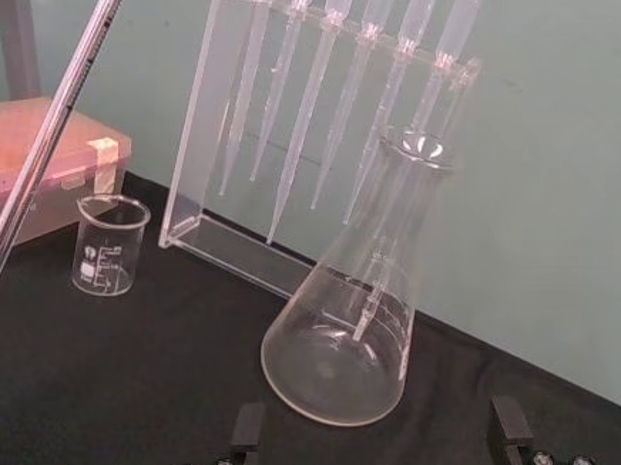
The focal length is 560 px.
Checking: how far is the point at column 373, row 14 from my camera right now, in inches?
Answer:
12.6 in.
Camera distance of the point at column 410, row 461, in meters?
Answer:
0.297 m.
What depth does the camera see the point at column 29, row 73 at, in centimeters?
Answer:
42.6 cm.
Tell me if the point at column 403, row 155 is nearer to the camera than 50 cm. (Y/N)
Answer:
Y.
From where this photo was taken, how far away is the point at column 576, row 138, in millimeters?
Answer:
575 mm.
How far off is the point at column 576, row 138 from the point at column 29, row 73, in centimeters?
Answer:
51.3 cm.
